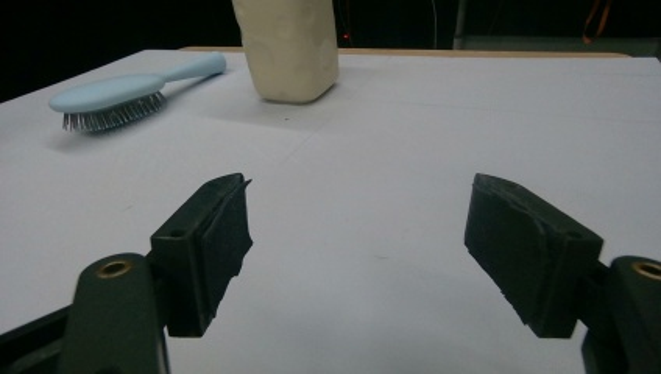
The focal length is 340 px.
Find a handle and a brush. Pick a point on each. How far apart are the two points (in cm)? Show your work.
Handle: pixel (209, 66), depth ≈ 46.8 cm
Brush: pixel (103, 105), depth ≈ 33.9 cm
Offset in the image plane ≈ 10.5 cm
Depth offset = 46.8 - 33.9 = 12.9 cm
Straight-line distance = sqrt(offset in the image plane^2 + depth offset^2) = sqrt(10.5^2 + 12.9^2) = 16.6 cm
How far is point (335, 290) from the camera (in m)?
0.170
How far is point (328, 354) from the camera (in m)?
0.144
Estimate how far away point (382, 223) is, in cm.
20.4
